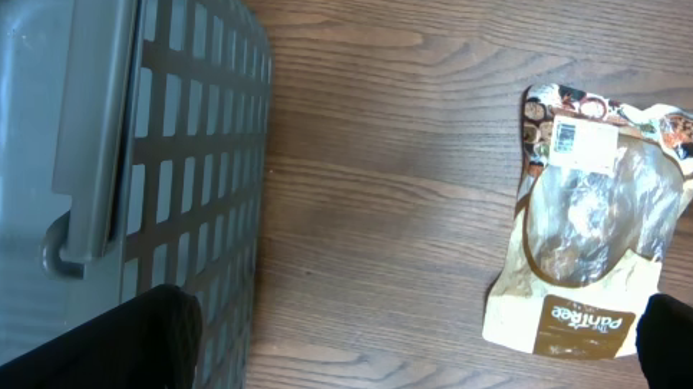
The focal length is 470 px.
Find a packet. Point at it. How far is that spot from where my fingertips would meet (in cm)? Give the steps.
Where the fingertips would meet: at (411, 314), depth ~ 9.5 cm
Packet: at (619, 157), depth ~ 39.0 cm
Ahead = object depth - fingertip depth = 39.0 - 9.5 = 29.5 cm
Right of the fingertips ~ 17.2 cm
Down from the fingertips ~ -2.8 cm
Distance = sqrt(ahead**2 + right**2 + down**2) = sqrt(29.5**2 + 17.2**2 + (-2.8)**2) = 34.3 cm
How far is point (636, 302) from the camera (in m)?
0.398
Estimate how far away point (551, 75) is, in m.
0.407
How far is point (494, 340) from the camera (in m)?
0.415
